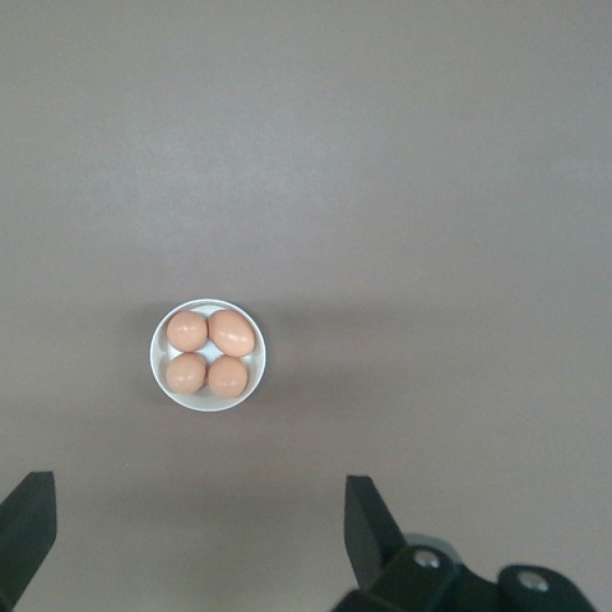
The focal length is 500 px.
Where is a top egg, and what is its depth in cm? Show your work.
Pixel: (188, 325)
Edges: (167, 331), (207, 331)
Apparent size = 207 - 167 = 40 px
Real size ≈ 4.0 cm
Depth = focal length × real size / apparent size = 500 × 4.0 / 40 = 50.0 cm
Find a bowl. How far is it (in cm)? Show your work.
Pixel: (202, 400)
Edges: (151, 355), (265, 355)
Apparent size = 265 - 151 = 114 px
Real size ≈ 12.1 cm
Depth = focal length × real size / apparent size = 500 × 12.1 / 114 = 53.1 cm
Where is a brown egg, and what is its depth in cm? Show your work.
Pixel: (230, 330)
Edges: (212, 313), (250, 351)
Apparent size = √((250 - 212)² + (351 - 313)²) = 54 px
Real size ≈ 5.6 cm
Depth = focal length × real size / apparent size = 500 × 5.6 / 54 = 51.9 cm
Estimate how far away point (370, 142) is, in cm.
52.2
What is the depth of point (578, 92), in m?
0.514
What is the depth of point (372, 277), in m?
0.544
